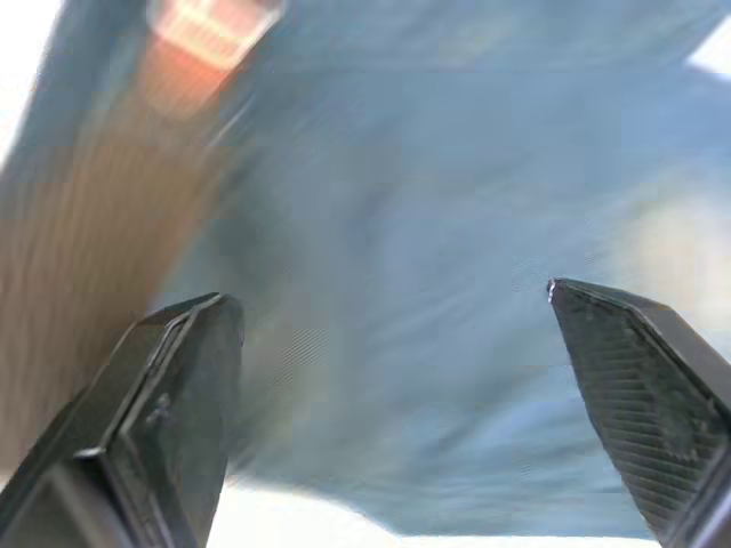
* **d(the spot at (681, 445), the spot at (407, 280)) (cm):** 12.2
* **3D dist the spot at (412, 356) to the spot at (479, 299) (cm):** 3.7
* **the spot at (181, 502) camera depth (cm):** 6.4
